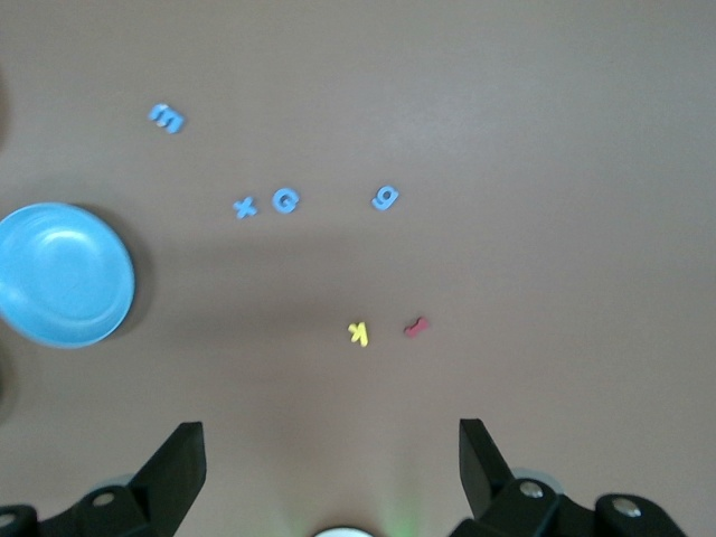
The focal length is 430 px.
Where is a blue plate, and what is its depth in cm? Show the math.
Pixel: (65, 265)
Edges: (67, 205), (67, 347)
Span in pixels = 347 - 205 = 142 px
Physical span ≈ 19.9 cm
Depth = focal length · physical span / span in pixels = 430 · 19.9 / 142 = 60.3 cm
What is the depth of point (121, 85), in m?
0.548
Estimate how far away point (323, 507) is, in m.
0.686
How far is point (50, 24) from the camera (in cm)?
53.2
